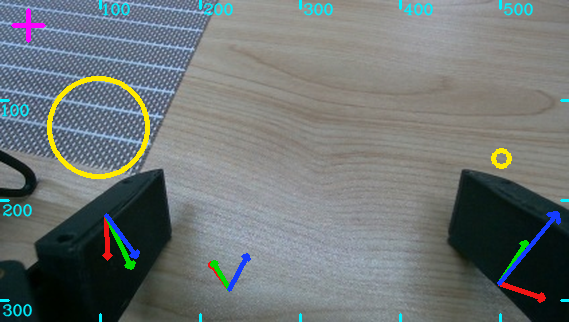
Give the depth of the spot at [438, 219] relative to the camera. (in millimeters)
It's roughly 100 millimetres from the lens.

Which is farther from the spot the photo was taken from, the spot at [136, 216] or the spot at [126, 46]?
The spot at [126, 46] is further.

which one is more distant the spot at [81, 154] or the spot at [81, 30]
That's the spot at [81, 30].

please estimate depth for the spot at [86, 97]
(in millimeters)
The camera is 122 millimetres from the spot at [86, 97].

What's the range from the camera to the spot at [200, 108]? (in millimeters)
Approximately 120 millimetres.

